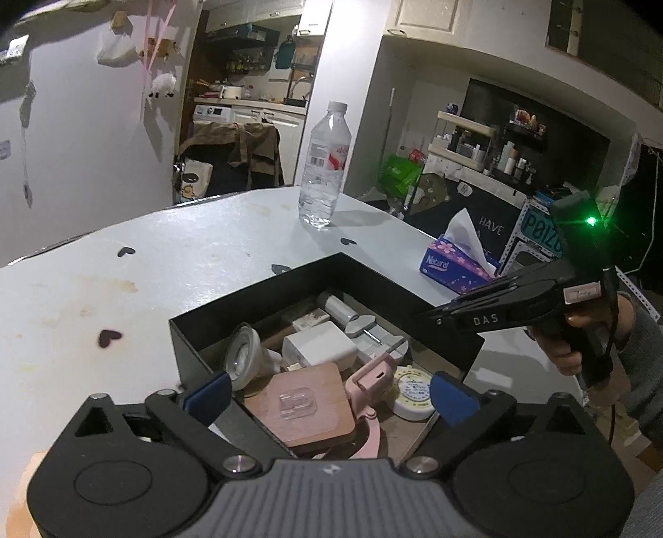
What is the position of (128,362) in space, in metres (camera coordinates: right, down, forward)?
(-0.177, 0.053, 0.226)

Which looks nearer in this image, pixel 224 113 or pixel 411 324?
pixel 411 324

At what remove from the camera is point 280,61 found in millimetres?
2152

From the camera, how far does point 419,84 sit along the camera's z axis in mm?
1642

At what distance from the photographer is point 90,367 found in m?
0.21

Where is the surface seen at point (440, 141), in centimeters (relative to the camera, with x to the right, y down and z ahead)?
(58.6, -86.1, 142.5)

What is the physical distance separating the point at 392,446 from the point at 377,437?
33 mm

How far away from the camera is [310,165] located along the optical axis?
18.98 inches

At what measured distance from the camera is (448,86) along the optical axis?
1.52m

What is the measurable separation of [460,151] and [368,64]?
716 mm

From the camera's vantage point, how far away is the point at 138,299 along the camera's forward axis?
0.29 m

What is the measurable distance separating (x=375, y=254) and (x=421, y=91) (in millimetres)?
1858

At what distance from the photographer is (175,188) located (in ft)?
3.36

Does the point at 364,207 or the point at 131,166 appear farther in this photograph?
the point at 131,166

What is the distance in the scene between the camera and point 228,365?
230 mm

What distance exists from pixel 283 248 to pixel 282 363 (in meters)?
0.23

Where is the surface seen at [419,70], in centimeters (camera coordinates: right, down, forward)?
(60.0, -156.3, 158.5)

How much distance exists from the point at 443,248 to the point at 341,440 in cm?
34.6

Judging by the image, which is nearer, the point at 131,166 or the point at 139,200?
the point at 131,166

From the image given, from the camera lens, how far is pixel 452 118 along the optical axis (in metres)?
1.32

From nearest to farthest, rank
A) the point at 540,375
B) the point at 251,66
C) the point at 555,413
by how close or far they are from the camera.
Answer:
the point at 555,413
the point at 540,375
the point at 251,66

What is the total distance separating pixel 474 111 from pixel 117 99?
181.4 cm

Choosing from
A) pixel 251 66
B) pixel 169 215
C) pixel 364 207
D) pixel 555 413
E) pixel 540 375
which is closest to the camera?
pixel 555 413
